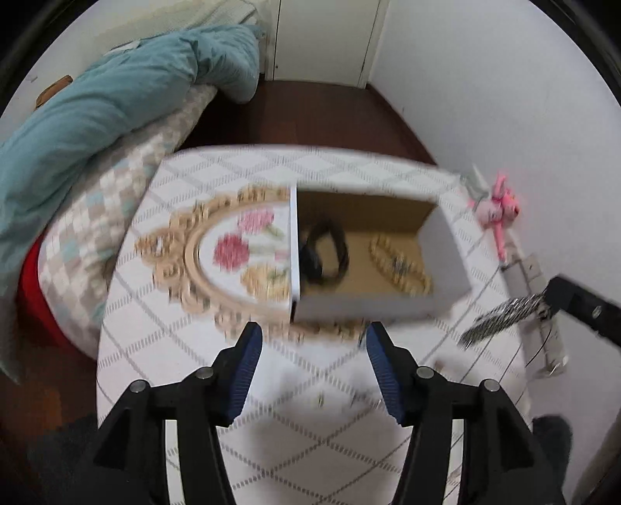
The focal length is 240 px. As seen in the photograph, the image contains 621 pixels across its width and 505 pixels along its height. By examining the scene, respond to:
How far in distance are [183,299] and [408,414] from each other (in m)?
0.235

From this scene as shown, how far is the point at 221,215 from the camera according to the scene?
28.4cm

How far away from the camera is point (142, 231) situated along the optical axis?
0.256m

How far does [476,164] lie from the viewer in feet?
2.603

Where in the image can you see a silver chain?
(501, 321)

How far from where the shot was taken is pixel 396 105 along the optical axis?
1373 millimetres

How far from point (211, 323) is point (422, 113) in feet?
4.963

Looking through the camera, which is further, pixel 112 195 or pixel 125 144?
pixel 125 144

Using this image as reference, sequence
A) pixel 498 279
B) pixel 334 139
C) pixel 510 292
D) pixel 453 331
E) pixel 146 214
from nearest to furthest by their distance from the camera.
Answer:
1. pixel 453 331
2. pixel 146 214
3. pixel 498 279
4. pixel 510 292
5. pixel 334 139

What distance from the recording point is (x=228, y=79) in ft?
1.981

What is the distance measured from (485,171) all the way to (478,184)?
11.9 cm

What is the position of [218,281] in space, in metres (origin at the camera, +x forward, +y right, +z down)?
(0.241, -0.101, 0.019)

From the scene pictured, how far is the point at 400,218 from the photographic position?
0.277m

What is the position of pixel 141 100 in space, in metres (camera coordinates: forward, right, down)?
(0.267, -0.309, -0.294)

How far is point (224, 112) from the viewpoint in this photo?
123.3 centimetres

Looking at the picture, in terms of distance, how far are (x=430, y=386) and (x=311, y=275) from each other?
18.4 centimetres

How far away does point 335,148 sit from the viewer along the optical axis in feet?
3.716
